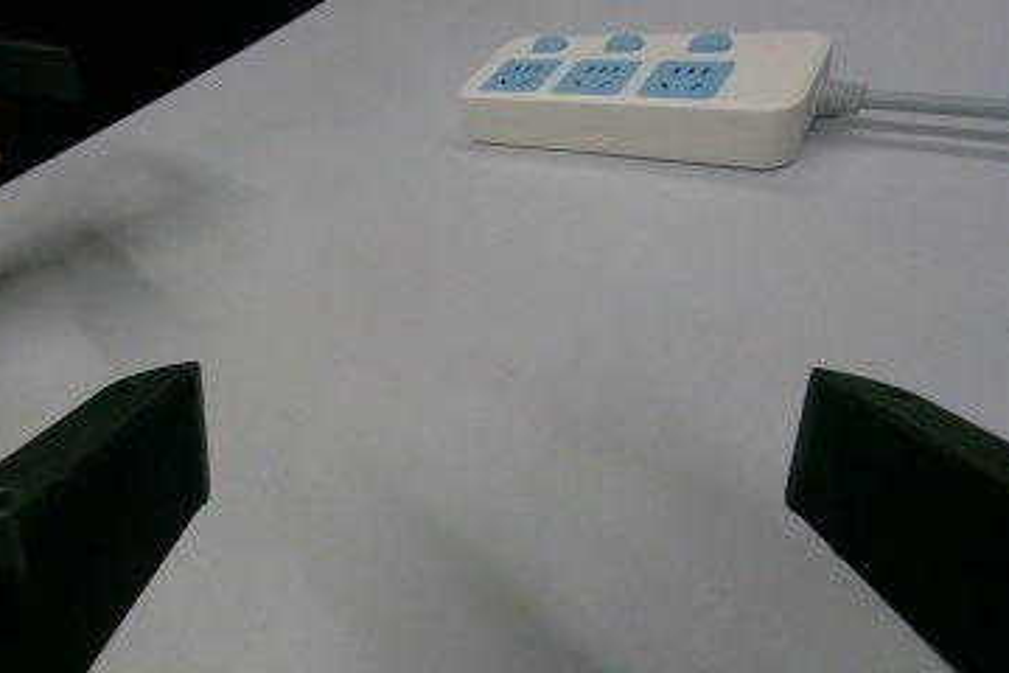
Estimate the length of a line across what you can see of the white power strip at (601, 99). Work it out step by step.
Actual size ≈ 16.0 cm
Opposite edges: (461, 99), (814, 99)
Apparent size = 814 − 461 = 353 px
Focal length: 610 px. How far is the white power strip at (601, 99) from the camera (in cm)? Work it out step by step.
Distance = focal length × actual size / apparent size = 610 × 16.0 / 353 = 27.6 cm
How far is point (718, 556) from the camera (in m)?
0.160
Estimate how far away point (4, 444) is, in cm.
27.6
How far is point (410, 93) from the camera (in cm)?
40.4
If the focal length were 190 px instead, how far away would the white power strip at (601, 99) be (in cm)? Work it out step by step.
Distance = focal length × actual size / apparent size = 190 × 16.0 / 353 = 8.6 cm
